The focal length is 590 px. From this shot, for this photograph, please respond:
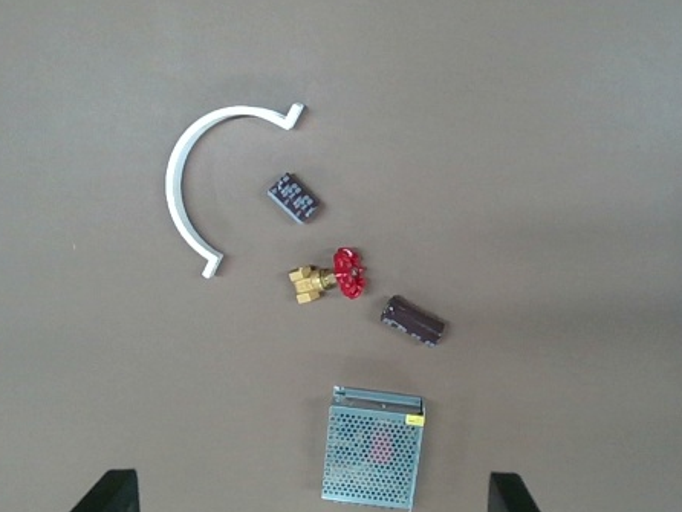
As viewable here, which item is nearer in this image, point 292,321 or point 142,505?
point 292,321

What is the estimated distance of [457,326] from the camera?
625mm

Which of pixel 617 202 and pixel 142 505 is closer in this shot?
pixel 617 202

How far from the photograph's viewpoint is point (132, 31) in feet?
1.984

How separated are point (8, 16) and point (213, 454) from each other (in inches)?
20.16

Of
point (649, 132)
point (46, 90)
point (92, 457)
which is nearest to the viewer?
point (649, 132)

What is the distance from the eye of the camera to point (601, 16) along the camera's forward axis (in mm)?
566

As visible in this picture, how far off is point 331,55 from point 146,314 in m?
0.337

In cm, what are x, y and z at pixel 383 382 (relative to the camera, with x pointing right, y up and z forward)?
(4.6, -13.9, 64.1)

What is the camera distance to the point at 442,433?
2.115ft

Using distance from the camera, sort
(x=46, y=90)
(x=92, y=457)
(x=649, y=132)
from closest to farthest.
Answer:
(x=649, y=132) → (x=46, y=90) → (x=92, y=457)

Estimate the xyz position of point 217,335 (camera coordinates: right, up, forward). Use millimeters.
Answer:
(-135, -87, 649)

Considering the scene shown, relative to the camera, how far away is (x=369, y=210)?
24.14 inches

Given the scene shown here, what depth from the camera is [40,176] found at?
637mm

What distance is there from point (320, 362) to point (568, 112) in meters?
0.361

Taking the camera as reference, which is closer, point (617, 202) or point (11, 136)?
point (617, 202)

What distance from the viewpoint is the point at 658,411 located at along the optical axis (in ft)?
2.037

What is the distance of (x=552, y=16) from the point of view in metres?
0.569

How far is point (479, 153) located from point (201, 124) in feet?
0.915

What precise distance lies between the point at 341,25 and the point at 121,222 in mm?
306

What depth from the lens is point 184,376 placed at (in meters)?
0.659

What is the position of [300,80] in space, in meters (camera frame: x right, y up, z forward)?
(-0.040, 0.175, 0.599)

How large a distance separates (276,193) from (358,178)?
0.085 meters
